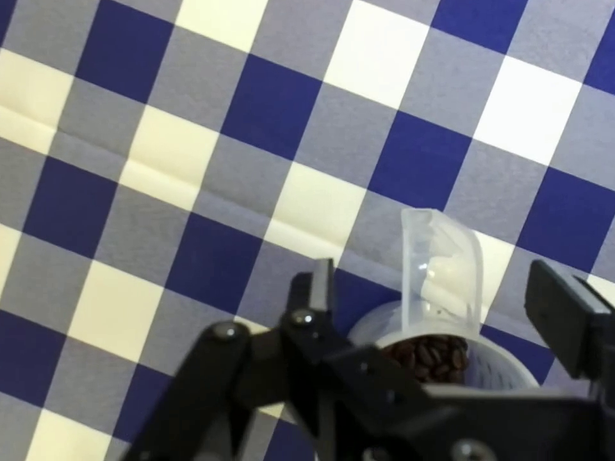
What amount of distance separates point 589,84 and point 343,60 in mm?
127

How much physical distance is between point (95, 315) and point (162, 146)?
3.92 inches

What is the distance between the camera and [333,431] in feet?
0.33

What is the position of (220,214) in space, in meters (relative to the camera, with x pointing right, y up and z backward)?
(-0.046, 0.008, -0.256)

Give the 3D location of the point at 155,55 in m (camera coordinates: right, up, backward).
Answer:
(-0.079, 0.093, -0.255)

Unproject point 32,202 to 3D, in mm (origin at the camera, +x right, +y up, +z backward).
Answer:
(-148, 15, -267)

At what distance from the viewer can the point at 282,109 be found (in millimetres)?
249

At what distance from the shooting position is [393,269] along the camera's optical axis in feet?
0.81

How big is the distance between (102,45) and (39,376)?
18.4 cm

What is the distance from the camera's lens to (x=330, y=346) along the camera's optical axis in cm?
11.0

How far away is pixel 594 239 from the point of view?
233 millimetres

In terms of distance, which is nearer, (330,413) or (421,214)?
(330,413)

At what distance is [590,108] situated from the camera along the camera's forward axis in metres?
0.23

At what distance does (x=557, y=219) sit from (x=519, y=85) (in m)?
0.07

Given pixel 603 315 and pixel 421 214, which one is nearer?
pixel 603 315

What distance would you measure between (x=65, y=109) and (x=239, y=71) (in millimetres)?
96

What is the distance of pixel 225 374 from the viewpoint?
3.91 inches

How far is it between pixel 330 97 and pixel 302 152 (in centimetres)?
3.3

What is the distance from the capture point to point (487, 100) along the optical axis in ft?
0.77

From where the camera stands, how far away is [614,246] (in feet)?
0.76
